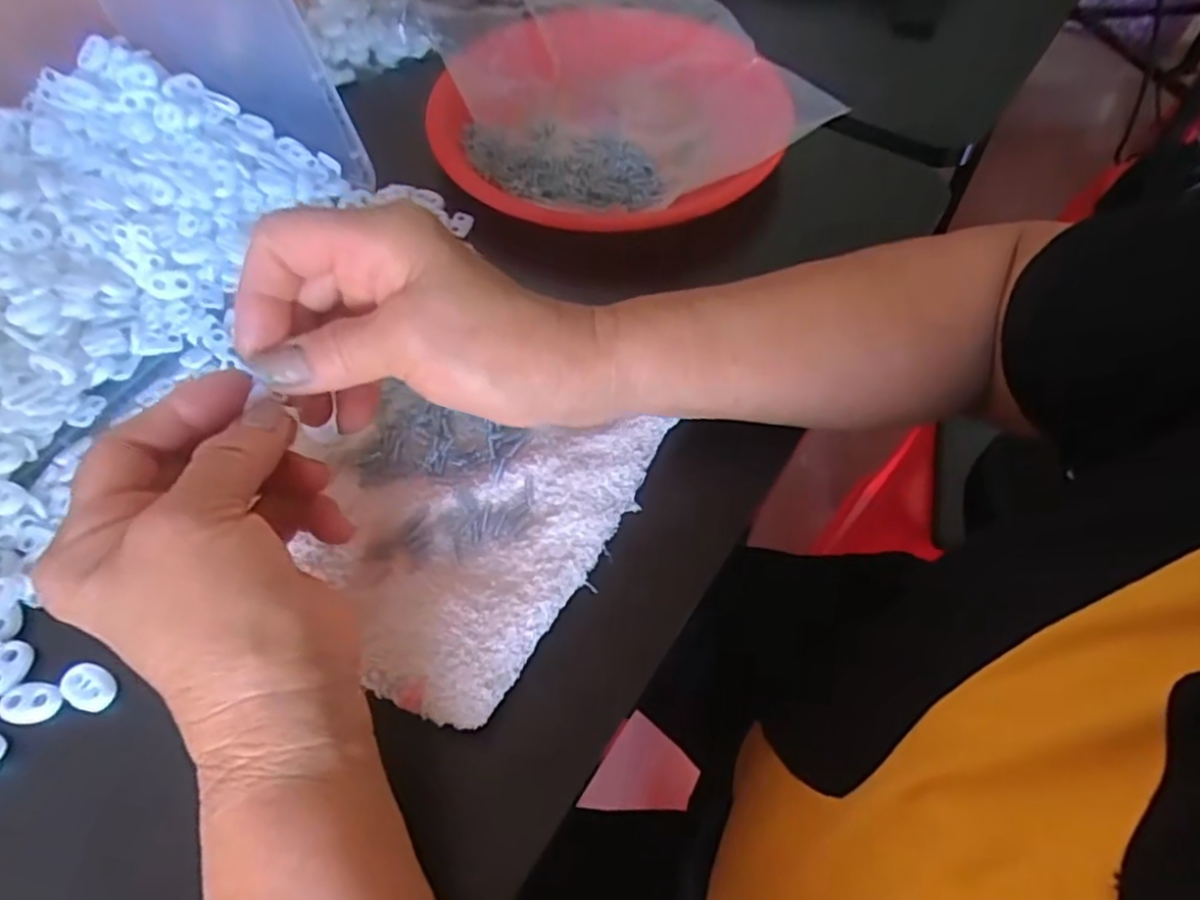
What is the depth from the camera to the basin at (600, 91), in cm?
45.9
